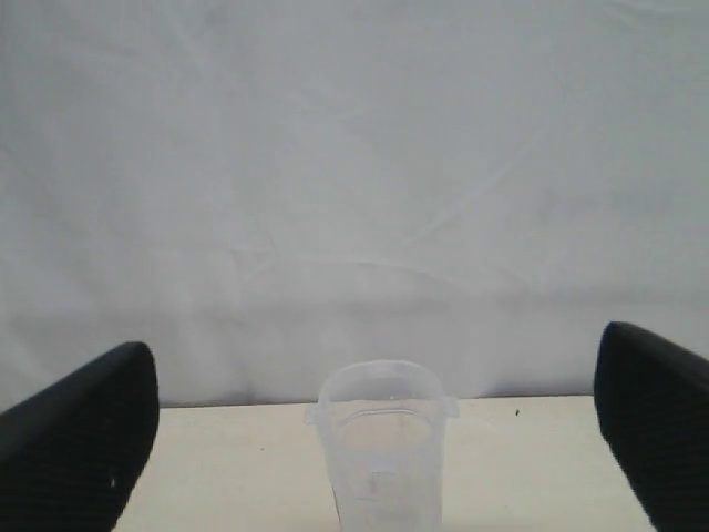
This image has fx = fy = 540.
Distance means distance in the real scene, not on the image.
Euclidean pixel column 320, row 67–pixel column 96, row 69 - 186 millimeters
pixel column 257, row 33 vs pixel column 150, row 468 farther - pixel column 150, row 468
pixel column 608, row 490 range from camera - 461 millimeters
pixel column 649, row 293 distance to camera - 505 millimeters
